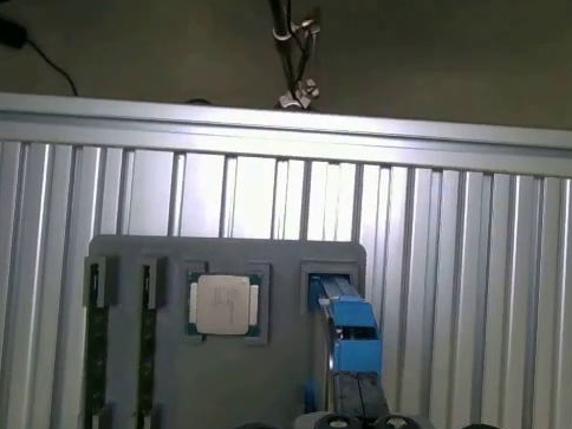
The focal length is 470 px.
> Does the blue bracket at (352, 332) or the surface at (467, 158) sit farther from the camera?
the surface at (467, 158)
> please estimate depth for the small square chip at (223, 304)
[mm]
Roughly 334 mm.
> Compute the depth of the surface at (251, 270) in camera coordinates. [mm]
I'd estimate 343 mm.
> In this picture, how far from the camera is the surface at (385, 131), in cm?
35.3 cm from the camera.
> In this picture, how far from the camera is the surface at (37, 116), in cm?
Approximately 36.8 cm.
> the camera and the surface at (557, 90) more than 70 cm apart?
yep
